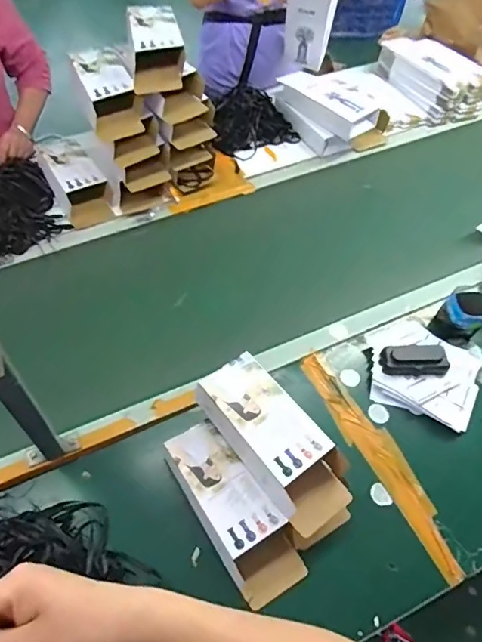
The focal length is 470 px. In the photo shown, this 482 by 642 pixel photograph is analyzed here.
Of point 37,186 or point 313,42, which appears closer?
point 37,186

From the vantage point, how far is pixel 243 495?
65.1cm

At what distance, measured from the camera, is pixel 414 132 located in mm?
1293

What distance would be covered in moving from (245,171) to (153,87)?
0.953 ft

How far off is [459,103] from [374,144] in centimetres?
26.7

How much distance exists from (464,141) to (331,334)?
2.527 ft

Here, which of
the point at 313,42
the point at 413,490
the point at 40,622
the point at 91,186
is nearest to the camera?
the point at 40,622

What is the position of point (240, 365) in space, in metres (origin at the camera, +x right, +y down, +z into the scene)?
(-0.002, 0.069, 0.706)

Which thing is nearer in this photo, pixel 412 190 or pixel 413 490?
pixel 413 490

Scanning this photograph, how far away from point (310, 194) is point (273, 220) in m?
0.137

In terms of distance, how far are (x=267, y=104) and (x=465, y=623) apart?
4.932 feet

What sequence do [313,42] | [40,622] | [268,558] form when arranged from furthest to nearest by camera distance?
1. [313,42]
2. [268,558]
3. [40,622]

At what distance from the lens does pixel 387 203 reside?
1172mm

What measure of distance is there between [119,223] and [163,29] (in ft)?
1.305

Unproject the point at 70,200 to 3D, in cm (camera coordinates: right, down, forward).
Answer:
(-37.5, -26.2, 100.7)

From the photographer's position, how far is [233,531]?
622 millimetres

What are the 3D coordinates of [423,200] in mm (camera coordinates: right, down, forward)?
(434, -286, 1181)

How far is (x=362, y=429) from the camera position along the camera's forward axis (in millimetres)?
779

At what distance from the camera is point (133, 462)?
0.725 metres

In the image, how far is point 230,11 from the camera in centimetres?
120.9

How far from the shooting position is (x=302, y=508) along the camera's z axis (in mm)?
646

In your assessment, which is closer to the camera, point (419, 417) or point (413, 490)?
point (413, 490)

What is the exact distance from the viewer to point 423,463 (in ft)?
2.535
